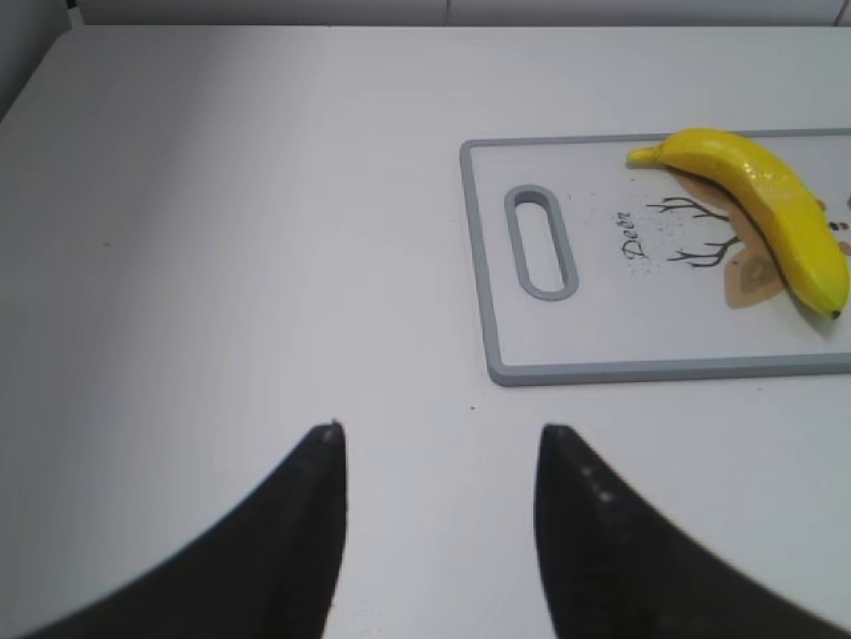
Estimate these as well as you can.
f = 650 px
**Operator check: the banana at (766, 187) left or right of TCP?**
right

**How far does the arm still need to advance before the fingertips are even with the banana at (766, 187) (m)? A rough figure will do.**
0.35

